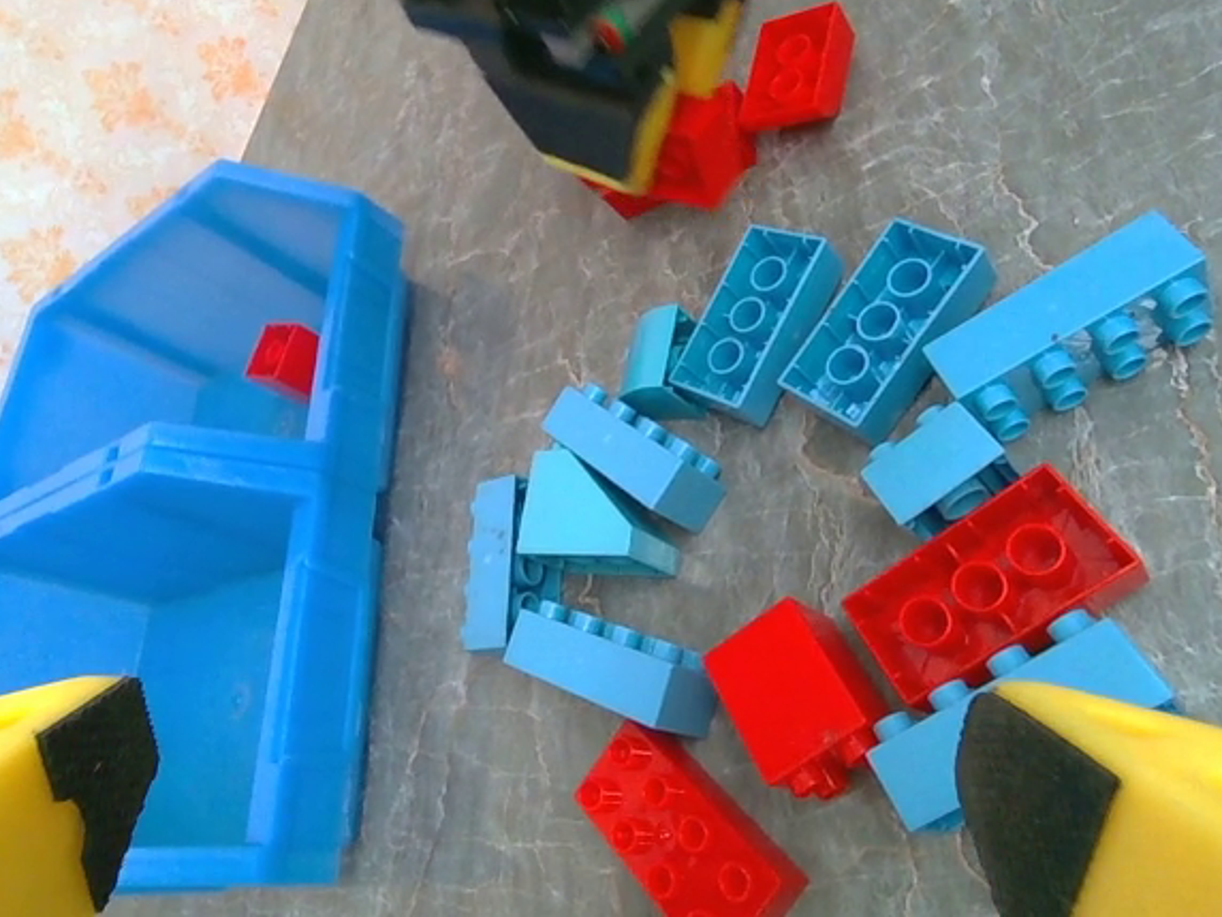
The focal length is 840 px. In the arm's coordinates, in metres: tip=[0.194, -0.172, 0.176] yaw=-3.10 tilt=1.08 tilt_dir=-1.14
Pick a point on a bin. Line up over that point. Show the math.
Bin: at (150, 501)
Spot straight below the gripper: (924, 788)
Offset right in the image ≈ -0.275 m
Offset up in the image ≈ 0.122 m
Image right, in the arm's axes = (cos(yaw), sin(yaw)) = (cos(-3.10), sin(-3.10)) = (-0.999, -0.042)
Image up, in the arm's axes = (-sin(yaw), cos(yaw)) = (0.042, -0.999)
Move = offset right × image right + offset up × image up = -0.275 × (-0.999, -0.042) + 0.122 × (0.042, -0.999) = (0.280, -0.110) m
Goal = tip + move = (0.194, -0.172) + (0.280, -0.110) = (0.474, -0.282) m
Length of the move = √(0.280² + (-0.110)²) = 0.301 m
Lined up to begin with (within 0.02 m)? 0.301 ≥ 0.02, so no
